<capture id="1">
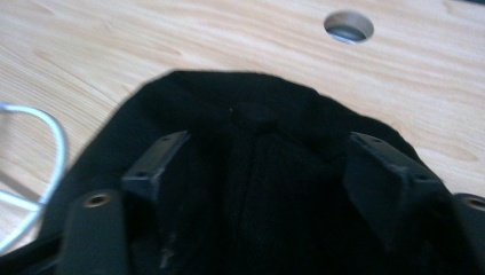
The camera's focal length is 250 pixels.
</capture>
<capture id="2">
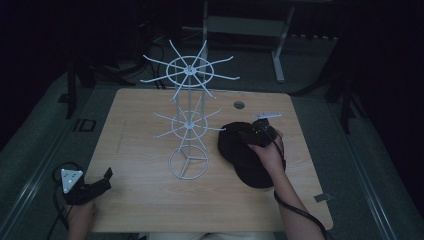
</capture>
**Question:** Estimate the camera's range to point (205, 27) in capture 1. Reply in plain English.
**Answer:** The distance from the camera to point (205, 27) in capture 1 comes out to 27.1 cm.

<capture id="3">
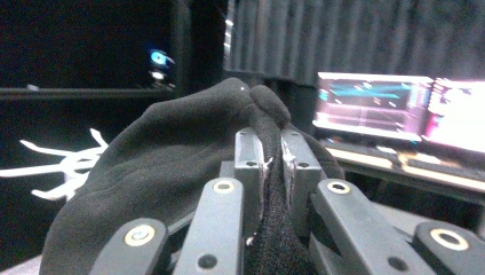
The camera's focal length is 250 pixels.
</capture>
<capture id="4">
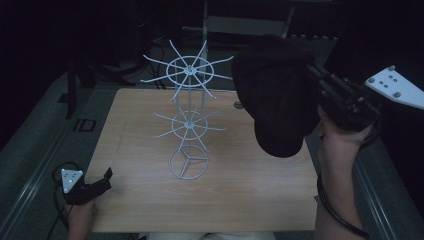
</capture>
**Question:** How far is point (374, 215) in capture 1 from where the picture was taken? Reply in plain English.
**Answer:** The depth of point (374, 215) in capture 1 is 8.2 cm.

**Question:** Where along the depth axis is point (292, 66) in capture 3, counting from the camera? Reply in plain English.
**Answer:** Point (292, 66) in capture 3 sits 213.7 cm from the camera.

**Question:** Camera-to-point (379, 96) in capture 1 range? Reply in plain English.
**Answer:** The z-distance from the camera to point (379, 96) in capture 1 is 21.5 cm.

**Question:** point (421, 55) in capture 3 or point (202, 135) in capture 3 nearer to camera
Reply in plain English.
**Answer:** Of point (421, 55) in capture 3 and point (202, 135) in capture 3, the camera is closer to point (202, 135) in capture 3.

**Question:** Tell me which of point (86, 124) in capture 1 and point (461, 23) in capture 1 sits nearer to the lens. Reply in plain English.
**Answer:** Between point (86, 124) in capture 1 and point (461, 23) in capture 1, the lens is nearest to point (86, 124) in capture 1.

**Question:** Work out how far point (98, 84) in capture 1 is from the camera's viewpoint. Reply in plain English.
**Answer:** From where the picture was taken, point (98, 84) in capture 1 is about 23.6 cm away.

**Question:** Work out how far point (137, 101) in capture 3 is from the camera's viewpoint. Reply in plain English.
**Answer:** The image puts point (137, 101) in capture 3 at a depth of 137.2 cm.

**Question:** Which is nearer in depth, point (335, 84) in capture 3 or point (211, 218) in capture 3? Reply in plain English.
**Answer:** Of point (335, 84) in capture 3 and point (211, 218) in capture 3, nearest the camera position is point (211, 218) in capture 3.

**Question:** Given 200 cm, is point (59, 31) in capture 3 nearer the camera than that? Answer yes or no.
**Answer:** yes

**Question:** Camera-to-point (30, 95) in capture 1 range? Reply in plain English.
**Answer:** The camera is separated from point (30, 95) in capture 1 by 23.1 cm.

